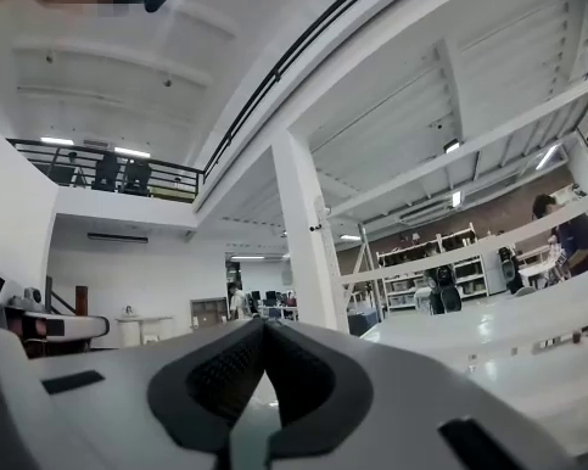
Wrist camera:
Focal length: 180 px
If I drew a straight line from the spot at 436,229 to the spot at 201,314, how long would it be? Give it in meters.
6.38

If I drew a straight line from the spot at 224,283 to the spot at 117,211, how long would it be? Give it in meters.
3.03

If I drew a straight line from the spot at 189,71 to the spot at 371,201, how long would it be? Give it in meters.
4.70

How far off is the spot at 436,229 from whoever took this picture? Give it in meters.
4.49

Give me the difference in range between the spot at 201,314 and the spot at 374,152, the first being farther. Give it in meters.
1.55

